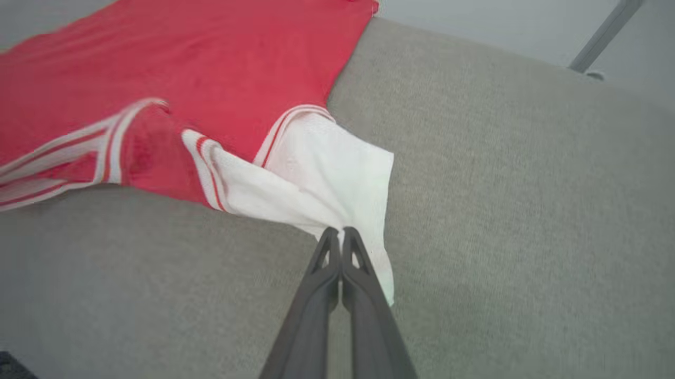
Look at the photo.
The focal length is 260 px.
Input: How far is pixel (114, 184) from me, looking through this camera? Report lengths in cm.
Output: 21.8 cm
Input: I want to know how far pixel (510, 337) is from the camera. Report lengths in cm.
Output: 16.7 cm
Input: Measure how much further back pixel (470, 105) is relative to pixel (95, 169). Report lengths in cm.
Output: 5.9 cm
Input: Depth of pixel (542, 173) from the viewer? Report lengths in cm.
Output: 22.3 cm
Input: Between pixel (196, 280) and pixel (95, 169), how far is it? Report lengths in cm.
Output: 11.9 cm
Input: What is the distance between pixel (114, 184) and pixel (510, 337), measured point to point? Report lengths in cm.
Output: 32.2 cm
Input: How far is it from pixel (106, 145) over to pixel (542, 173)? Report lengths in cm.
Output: 35.5 cm
